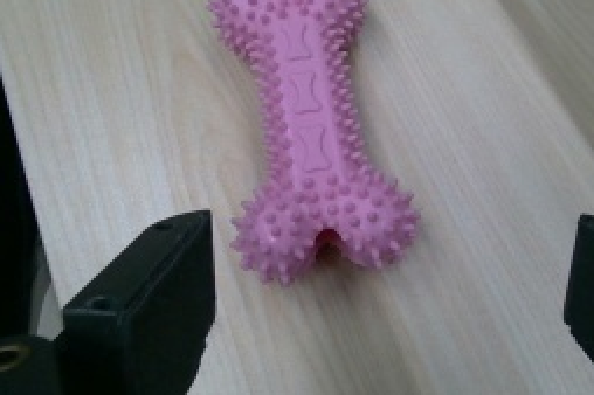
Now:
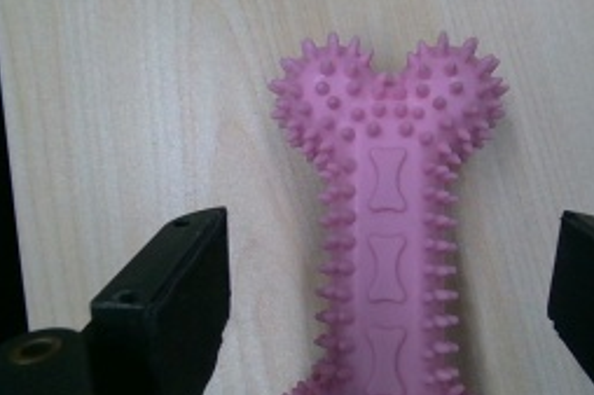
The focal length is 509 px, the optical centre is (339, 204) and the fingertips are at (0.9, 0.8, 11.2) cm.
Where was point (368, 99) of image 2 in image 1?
out of view
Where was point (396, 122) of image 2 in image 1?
[296, 8]
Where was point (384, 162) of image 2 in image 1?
[292, 31]
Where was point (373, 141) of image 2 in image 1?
[282, 21]
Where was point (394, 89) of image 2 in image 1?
out of view
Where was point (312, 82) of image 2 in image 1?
out of view
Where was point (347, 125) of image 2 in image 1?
[263, 13]
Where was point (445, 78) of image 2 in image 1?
out of view
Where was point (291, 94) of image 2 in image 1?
[223, 3]
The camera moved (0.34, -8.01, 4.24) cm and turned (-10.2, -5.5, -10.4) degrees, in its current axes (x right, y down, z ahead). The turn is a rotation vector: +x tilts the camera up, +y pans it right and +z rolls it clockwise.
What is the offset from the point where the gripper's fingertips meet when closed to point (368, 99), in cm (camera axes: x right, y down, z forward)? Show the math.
Same point in image 1: out of view, so can't triangulate
Depth ~ 12.1 cm
Right of the camera = (x - centre x) * depth / focal length = (368 - 339) * 12.1 / 509 = 0.7 cm
Down from the camera = (y - centre y) * depth / focal length = (99 - 204) * 12.1 / 509 = -2.5 cm
Offset = (right, down, depth) - fingertips = (0.7, -2.5, 12.1) - (0.9, 0.8, 11.2) = (-0.2, -3.3, 0.9) cm
Between the fingers? no
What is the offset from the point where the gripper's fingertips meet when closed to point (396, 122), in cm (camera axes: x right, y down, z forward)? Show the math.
Same point in image 1: (296, 8)
Lens distortion: small
Without the rotation = (296, 8) rotated by (10.2, 5.5, 10.4) degrees = (391, -105)
Disparity in y = -105 - 122 = -227 px
Pixels from centre = -105 - 204 = -309 px
Depth = (focal length * move down - pixels from centre * move ahead) / disparity = (509 * (-8.01) - (-309) * 4.24) / (-227) = (-4077.09 - (-1310.16)) / (-227) = -2766.93 / (-227) = 12.2 cm
Right of the camera = (x - centre x) * depth / focal length = (396 - 339) * 12.2 / 509 = 1.4 cm
Down from the camera = (y - centre y) * depth / focal length = (122 - 204) * 12.2 / 509 = -2.0 cm
Offset = (right, down, depth) - fingertips = (1.4, -2.0, 12.2) - (0.9, 0.8, 11.2) = (0.5, -2.8, 1.0) cm
Between the fingers? no
